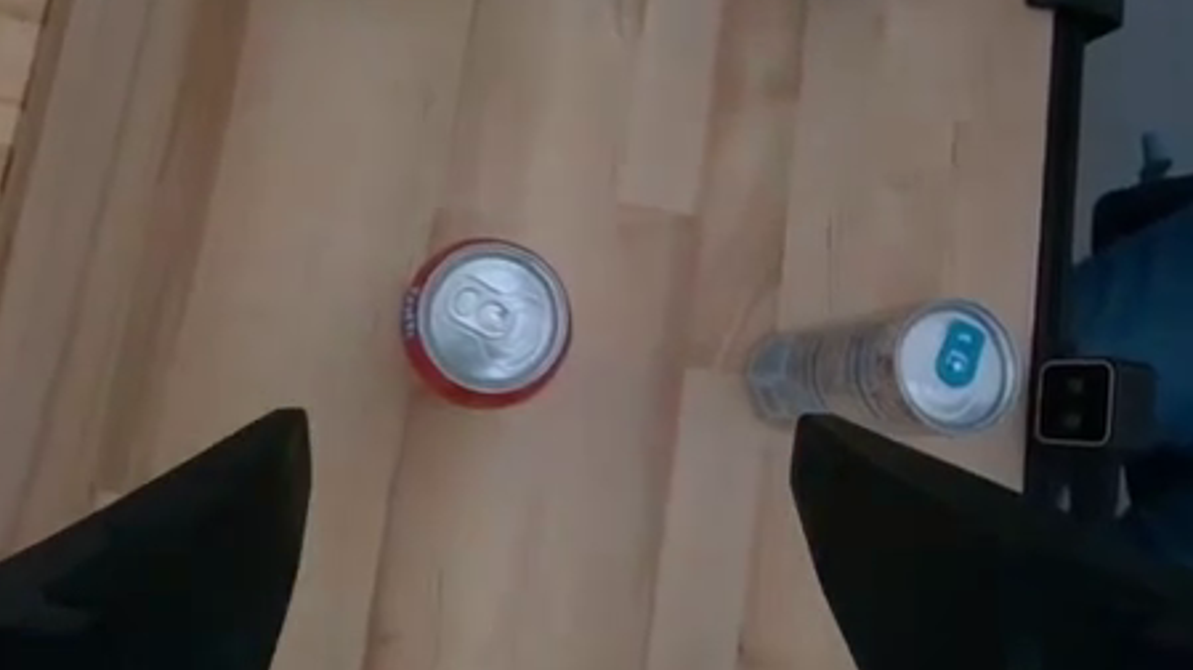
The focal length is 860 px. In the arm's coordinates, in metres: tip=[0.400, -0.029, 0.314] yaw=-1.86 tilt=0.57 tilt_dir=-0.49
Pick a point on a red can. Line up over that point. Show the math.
Red can: pixel (487, 323)
Where the gripper would land: (438, 485)
Offset right in the picture ≈ 0.011 m
Offset up in the picture ≈ 0.055 m
Picture right, in the arm's axes = (cos(yaw), sin(yaw)) = (cos(-1.86), sin(-1.86)) = (-0.285, -0.958)
Picture up, in the arm's axes = (-sin(yaw), cos(yaw)) = (0.958, -0.285)
Move = offset right × picture right + offset up × picture up = 0.011 × (-0.285, -0.958) + 0.055 × (0.958, -0.285) = (0.050, -0.026) m
Goal = tip + move = (0.400, -0.029) + (0.050, -0.026) = (0.450, -0.055) m
Distance to move = √(0.050² + (-0.026)²) = 0.056 m
Lined up already (within 0.02 m)? 0.056 ≥ 0.02, so no
